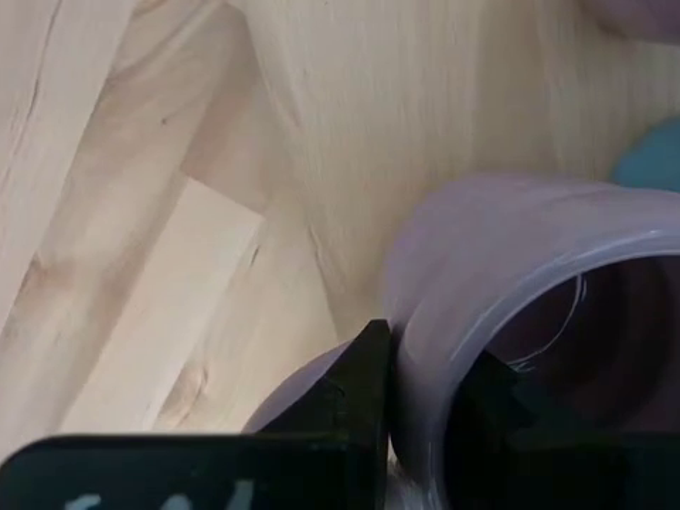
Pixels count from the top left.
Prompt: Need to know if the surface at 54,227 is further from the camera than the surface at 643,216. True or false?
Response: True.

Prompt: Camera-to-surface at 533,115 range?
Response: Around 0.181 m.

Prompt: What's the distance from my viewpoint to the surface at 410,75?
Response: Around 0.179 m.

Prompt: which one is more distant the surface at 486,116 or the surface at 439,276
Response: The surface at 486,116.

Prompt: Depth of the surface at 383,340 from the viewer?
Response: Around 0.091 m.

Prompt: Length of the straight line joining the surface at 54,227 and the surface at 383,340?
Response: Around 0.218 m.

